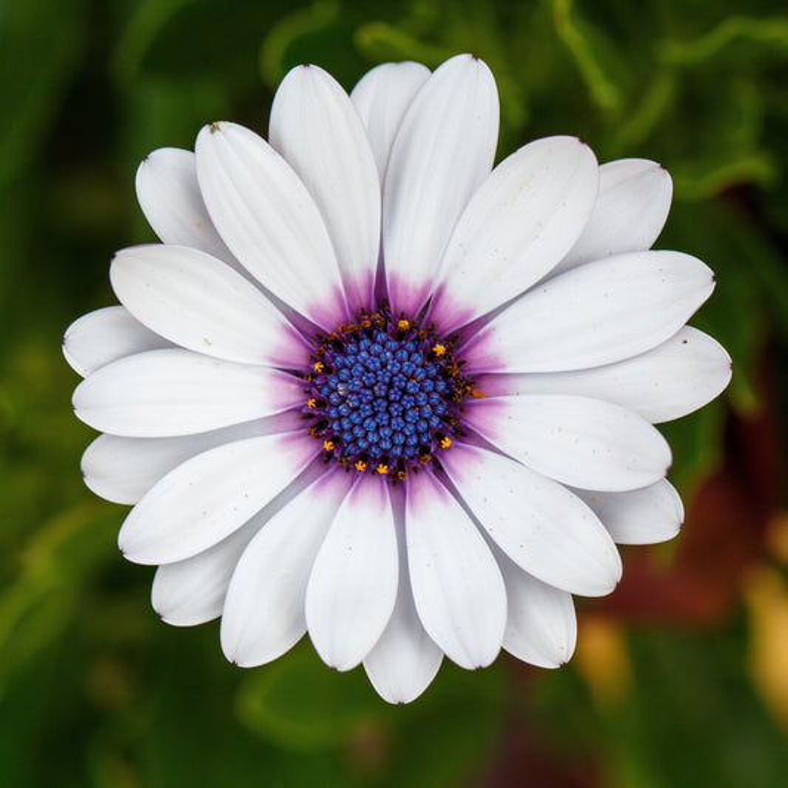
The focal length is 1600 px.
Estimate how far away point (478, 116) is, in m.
0.14
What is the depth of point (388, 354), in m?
0.15
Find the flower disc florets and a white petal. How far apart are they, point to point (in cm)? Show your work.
Flower disc florets: pixel (385, 394), depth: about 15.6 cm
White petal: pixel (436, 173), depth: about 14.0 cm
Difference in the image plane: about 2.0 cm
Depth difference = 15.6 - 14.0 = 1.6 cm
Distance = sqrt(difference in the image plane^2 + depth difference^2) = sqrt(2.0^2 + 1.6^2) = 2.6 cm
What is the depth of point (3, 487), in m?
0.20
